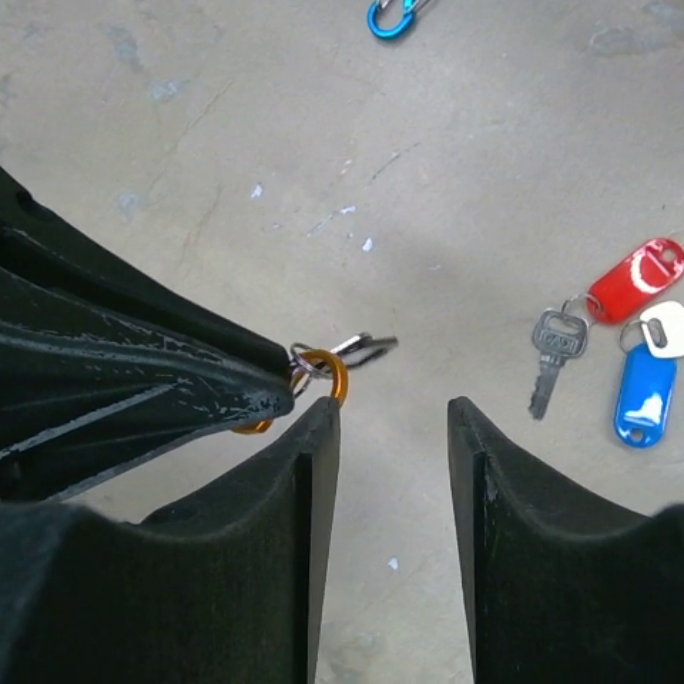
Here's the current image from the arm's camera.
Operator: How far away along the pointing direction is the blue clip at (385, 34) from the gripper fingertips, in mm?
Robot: ~220 millimeters
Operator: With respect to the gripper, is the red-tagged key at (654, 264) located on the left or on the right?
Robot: right
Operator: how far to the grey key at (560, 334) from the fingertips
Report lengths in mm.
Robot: ~142 millimeters
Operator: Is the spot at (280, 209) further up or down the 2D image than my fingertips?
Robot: up
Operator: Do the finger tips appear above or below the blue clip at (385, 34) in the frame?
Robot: below
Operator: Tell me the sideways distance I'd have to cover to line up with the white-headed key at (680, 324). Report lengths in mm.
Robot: right: 129 millimeters
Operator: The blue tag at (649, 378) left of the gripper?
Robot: no
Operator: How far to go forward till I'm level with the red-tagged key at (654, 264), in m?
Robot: ~0.108 meters
